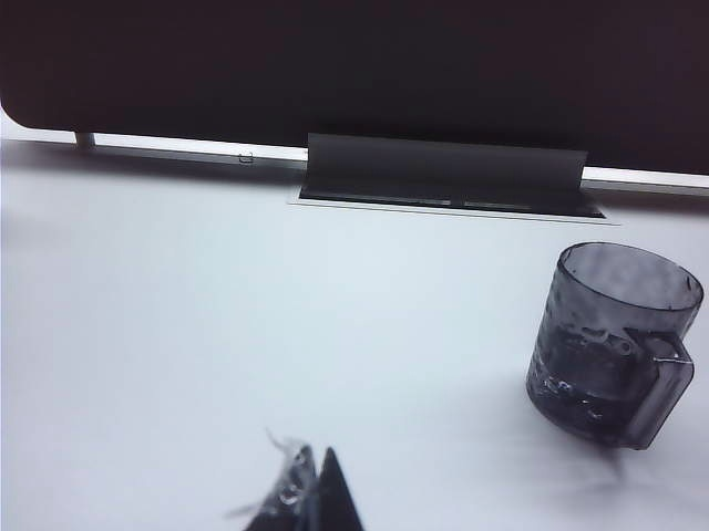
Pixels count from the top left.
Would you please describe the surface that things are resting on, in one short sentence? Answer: They are resting on a smooth, white tabletop.
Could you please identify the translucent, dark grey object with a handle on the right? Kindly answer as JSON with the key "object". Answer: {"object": "mug"}
is the camera less than 10 cm away from the cup at 615,342
True or false? Answer: False.
Pixel 599,58 and pixel 218,480: which is further from the camera? Answer: pixel 599,58
Find the difference in distance from the camera, pixel 209,304 versus pixel 504,445. Give it in centimetres. Roughly is fine. Number only. Answer: 10
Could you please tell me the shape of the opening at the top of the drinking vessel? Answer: Round
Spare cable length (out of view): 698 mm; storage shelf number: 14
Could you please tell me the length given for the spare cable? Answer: 698 mm
Depth check: which is nearer the camera, pixel 71,330 or pixel 96,416? Answer: pixel 96,416
